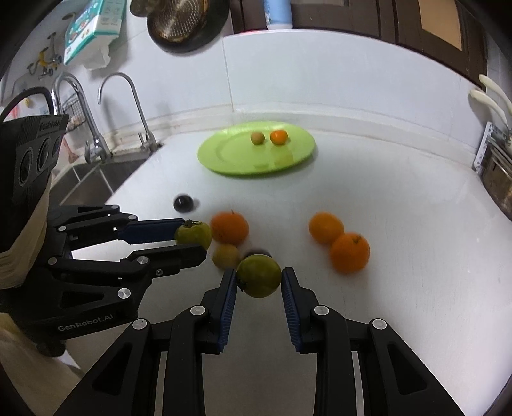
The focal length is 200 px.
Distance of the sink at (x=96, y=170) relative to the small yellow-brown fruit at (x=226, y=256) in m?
0.683 m
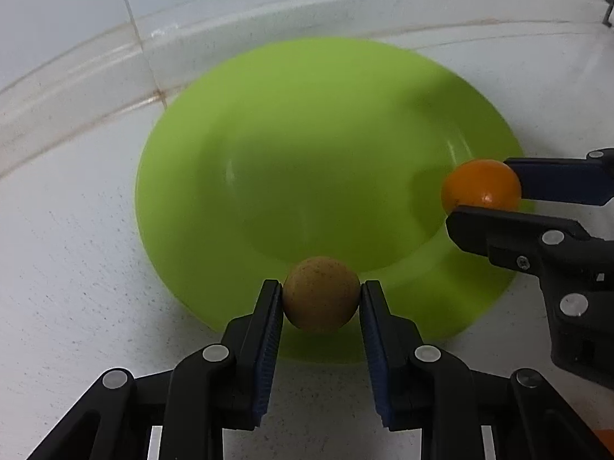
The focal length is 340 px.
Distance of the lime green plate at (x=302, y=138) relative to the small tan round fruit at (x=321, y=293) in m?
0.116 m
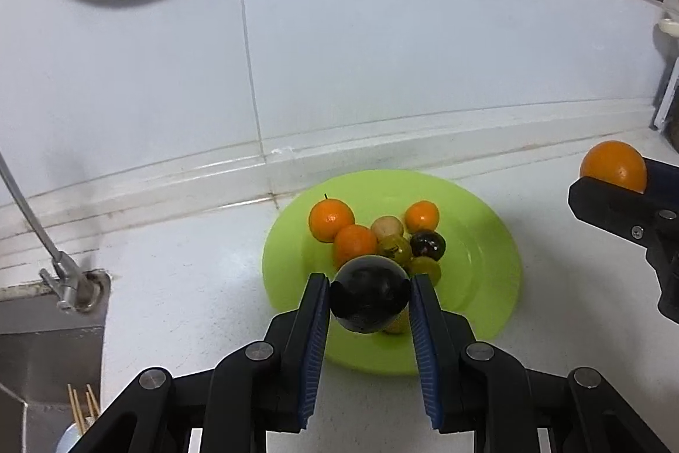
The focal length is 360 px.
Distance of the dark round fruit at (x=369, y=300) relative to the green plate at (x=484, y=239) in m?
0.230 m
